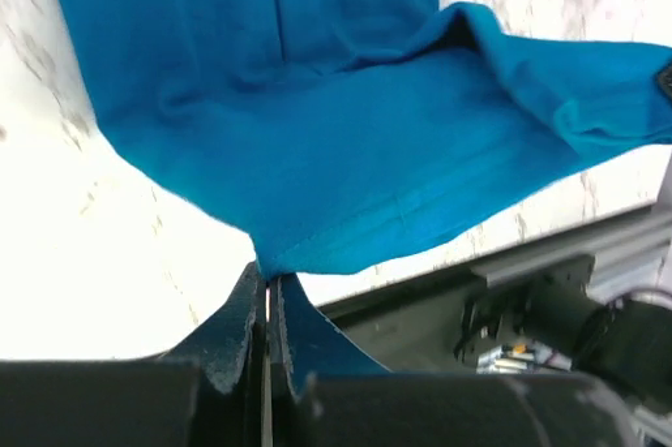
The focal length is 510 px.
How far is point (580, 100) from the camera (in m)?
0.200
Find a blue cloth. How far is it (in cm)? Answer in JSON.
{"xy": [273, 60], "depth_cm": 27.6}
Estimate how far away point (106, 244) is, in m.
0.266
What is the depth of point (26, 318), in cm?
25.7
